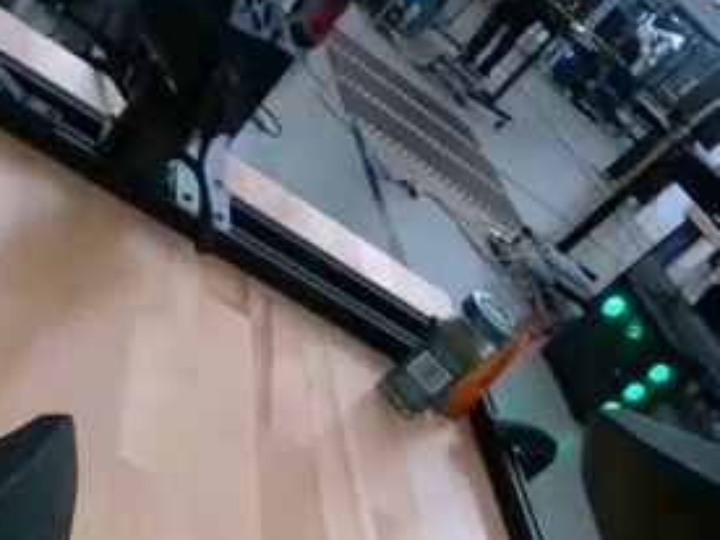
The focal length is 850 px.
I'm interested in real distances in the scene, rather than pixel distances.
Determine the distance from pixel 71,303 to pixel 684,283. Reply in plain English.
They're about 3.39 m apart.
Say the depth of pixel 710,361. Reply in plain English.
Pixel 710,361 sits about 3.26 m away.
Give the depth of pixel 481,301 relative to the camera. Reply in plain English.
Close to 0.67 m.
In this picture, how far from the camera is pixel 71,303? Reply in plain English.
Maybe 0.50 m.
